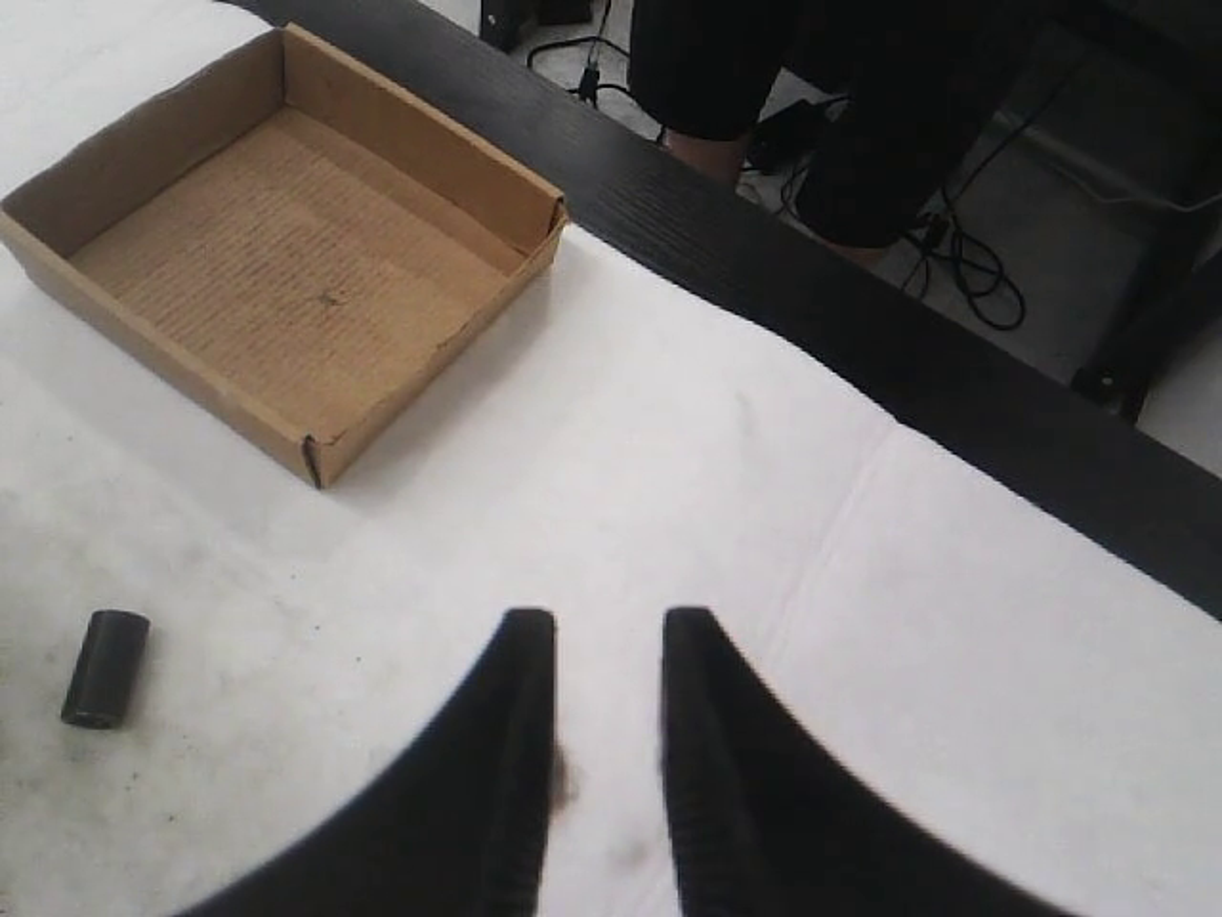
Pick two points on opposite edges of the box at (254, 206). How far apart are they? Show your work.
Real size ≈ 16.7 cm
Edges: (129, 115), (456, 354)
Size in pixels = √((456 − 129)² + (354 − 115)²) = 405 px
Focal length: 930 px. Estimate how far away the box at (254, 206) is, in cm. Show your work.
Depth = focal length × real size ÷ size in pixels = 930 × 16.7 ÷ 405 = 38.3 cm
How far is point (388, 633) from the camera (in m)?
0.33
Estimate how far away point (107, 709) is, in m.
0.29
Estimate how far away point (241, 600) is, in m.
0.33
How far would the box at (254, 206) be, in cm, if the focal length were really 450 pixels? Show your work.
Depth = focal length × real size ÷ size in pixels = 450 × 16.7 ÷ 405 = 18.6 cm
